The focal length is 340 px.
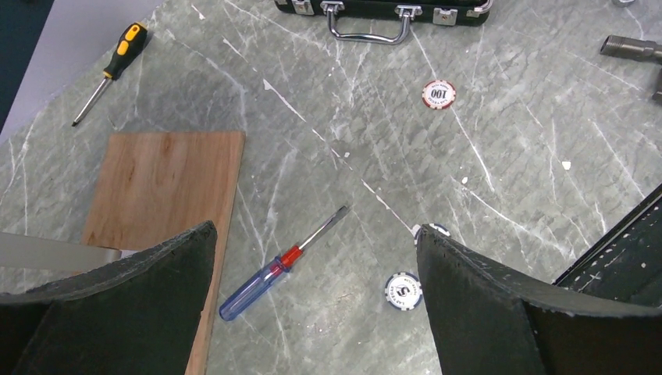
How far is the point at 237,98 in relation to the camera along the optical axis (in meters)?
0.489

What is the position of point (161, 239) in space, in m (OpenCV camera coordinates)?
(-0.221, 0.065, 0.439)

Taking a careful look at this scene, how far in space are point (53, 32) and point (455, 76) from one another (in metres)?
0.607

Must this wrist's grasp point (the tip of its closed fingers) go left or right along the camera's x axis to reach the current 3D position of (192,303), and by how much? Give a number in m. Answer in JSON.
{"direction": "left", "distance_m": 0.044}

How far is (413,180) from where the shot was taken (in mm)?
398

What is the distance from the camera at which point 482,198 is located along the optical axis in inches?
14.73

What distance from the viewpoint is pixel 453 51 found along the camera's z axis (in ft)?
1.414

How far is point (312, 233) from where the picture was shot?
40.3cm

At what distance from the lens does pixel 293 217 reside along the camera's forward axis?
1.376 ft

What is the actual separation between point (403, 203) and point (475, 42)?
230 millimetres

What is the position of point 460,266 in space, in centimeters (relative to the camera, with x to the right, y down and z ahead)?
(3.8, 2.2, 9.7)

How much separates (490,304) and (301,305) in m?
0.333

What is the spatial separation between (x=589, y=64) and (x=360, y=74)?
0.269m

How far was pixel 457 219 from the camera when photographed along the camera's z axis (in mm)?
374

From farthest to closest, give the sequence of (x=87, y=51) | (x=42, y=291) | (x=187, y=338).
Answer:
(x=87, y=51), (x=187, y=338), (x=42, y=291)

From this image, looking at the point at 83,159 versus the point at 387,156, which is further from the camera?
the point at 83,159

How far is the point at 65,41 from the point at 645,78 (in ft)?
2.641

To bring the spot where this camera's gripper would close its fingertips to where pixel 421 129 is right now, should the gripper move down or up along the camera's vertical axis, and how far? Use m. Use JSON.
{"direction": "up", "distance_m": 0.091}

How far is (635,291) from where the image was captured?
1.042 feet

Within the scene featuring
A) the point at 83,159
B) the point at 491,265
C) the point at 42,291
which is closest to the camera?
the point at 42,291

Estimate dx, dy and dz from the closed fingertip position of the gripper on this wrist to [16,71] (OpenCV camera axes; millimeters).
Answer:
(-155, -78, 22)

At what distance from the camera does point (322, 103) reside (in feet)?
1.491

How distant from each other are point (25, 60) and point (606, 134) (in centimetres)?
49.6

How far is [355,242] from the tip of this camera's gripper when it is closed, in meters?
0.250

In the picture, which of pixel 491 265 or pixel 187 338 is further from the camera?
pixel 187 338

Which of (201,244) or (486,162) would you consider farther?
(486,162)

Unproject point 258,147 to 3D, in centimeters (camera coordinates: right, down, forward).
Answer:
(-9.7, -5.8, 45.9)
